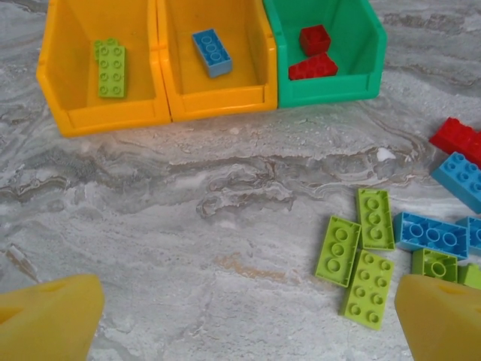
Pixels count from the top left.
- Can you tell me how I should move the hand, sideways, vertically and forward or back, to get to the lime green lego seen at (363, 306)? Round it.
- Right 10 centimeters, then down 14 centimeters, then forward 12 centimeters
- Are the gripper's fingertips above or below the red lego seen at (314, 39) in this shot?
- Below
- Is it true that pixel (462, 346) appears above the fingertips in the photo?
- No
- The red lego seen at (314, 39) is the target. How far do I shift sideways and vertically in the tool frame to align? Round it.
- Right 9 centimeters, then up 7 centimeters
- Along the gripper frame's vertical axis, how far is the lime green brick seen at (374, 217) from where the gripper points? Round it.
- Down 10 centimeters
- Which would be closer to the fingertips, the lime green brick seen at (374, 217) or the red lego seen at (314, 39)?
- The lime green brick
